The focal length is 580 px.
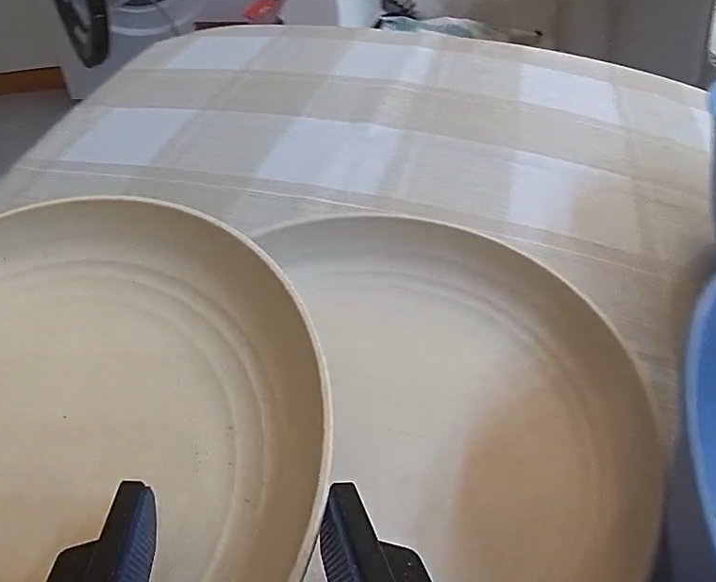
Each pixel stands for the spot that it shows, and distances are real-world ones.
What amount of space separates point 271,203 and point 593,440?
203mm

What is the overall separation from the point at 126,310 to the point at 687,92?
498 millimetres

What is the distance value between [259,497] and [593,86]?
1.414ft

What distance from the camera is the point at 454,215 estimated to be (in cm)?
30.2

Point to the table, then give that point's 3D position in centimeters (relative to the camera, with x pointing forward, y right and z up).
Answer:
[349,113], at (38.2, -0.2, 12.0)

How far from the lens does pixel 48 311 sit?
0.558 ft

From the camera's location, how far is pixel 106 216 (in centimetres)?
18.7

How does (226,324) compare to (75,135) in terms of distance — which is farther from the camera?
(75,135)

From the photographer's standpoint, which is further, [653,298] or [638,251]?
[638,251]

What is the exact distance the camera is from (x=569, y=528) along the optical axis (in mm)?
173

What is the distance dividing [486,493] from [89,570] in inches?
5.67

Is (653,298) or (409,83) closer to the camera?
(653,298)

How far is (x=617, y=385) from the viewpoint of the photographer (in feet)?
0.64

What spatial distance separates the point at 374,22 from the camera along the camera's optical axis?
1491 millimetres

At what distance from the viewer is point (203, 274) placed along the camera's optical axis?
0.17 metres

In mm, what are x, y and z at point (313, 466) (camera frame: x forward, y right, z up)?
(123, -9, -38)

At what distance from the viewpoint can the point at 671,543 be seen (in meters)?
0.14

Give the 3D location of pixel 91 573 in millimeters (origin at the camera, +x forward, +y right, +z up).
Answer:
(76, -41, -45)
